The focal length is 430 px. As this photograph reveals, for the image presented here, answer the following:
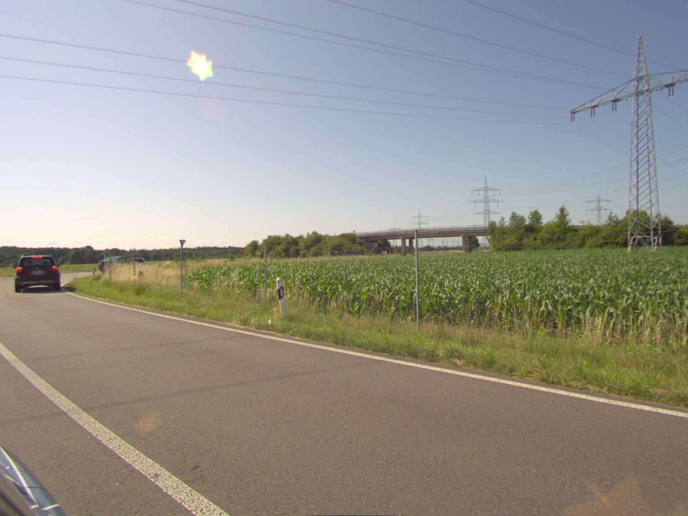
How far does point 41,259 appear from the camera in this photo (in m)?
19.8

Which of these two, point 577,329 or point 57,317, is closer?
point 577,329

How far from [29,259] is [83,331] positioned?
13140mm

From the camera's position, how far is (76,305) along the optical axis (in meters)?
15.5

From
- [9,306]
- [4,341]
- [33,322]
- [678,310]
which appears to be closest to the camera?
[678,310]

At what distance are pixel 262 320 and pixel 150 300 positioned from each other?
24.1ft

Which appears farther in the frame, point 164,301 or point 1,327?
point 164,301

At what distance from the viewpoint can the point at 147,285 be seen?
17.2 meters

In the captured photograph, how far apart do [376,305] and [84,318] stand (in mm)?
7989

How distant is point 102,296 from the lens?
56.6 feet

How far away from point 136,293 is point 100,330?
8.29 meters

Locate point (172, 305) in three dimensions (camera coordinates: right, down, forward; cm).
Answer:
(-505, 135, 1282)

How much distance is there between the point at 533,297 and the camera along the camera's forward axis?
10892 mm

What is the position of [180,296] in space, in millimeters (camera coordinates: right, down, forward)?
(-5653, 1304, 15093)

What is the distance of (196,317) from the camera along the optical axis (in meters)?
11.3

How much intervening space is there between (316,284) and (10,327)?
375 inches

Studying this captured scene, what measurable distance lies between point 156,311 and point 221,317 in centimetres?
347

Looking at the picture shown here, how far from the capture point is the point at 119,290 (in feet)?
61.2

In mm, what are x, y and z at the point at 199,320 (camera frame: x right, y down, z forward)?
(-3640, 1530, 10968)

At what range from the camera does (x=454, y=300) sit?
1091 centimetres

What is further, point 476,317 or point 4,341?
point 476,317

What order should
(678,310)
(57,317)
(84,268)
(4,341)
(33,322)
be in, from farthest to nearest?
(84,268) > (57,317) > (33,322) > (4,341) > (678,310)

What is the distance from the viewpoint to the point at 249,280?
1915cm
